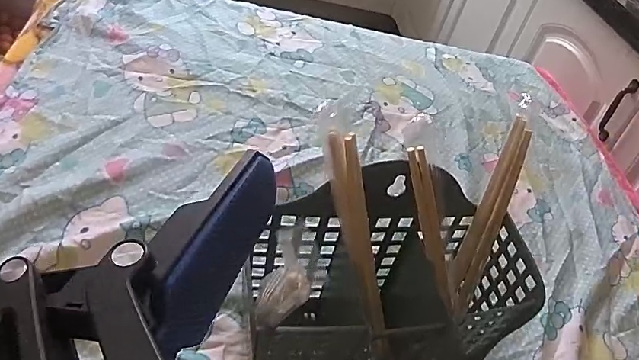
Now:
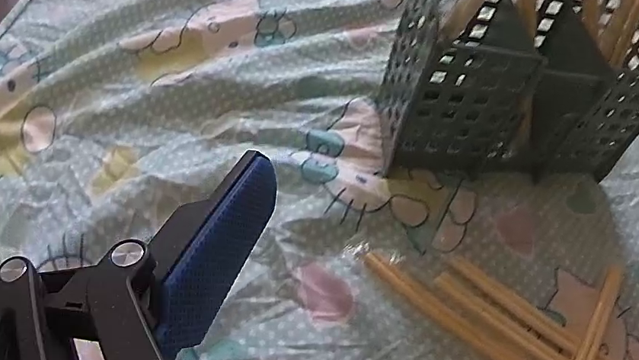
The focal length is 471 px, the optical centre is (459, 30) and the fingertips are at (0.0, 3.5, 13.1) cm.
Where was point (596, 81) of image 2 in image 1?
[440, 327]
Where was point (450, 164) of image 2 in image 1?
out of view
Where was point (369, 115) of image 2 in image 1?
[234, 332]
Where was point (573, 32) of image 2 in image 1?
[417, 266]
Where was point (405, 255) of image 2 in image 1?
out of view
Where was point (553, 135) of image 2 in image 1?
[411, 351]
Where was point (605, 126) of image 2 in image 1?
[469, 333]
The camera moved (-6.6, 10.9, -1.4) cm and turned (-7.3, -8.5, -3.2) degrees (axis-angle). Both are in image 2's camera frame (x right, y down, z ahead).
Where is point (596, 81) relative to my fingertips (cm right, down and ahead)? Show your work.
Same point in image 1: (440, 327)
Lens distortion: too large to triangulate
Depth ~ 26.3 cm
Right of the camera ~ 8.0 cm
Down from the camera ~ 3.0 cm
Offset = (right, down, depth) - fingertips = (8.0, 3.0, 26.3) - (0.0, 3.5, 13.1) = (8.0, -0.5, 13.2) cm
Would closing now pinch that exact spot? no
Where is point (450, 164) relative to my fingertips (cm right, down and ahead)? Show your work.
Same point in image 1: out of view, so can't triangulate
Depth ~ 28.8 cm
Right of the camera ~ -0.5 cm
Down from the camera ~ 8.4 cm
Offset = (right, down, depth) - fingertips = (-0.5, 8.4, 28.8) - (0.0, 3.5, 13.1) = (-0.5, 4.9, 15.7) cm
Would closing now pinch that exact spot? no
